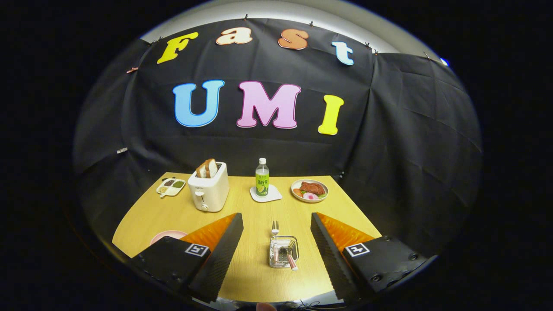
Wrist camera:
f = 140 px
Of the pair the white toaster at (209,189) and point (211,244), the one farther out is the white toaster at (209,189).
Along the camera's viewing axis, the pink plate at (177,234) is 335 mm out.
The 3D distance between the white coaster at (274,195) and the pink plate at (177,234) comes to 498 mm.
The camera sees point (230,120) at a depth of 754 mm.
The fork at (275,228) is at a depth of 415 mm.
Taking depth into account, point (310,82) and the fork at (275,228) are 901 mm apart.
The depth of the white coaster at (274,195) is 688 mm.
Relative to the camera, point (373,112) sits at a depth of 843 mm.
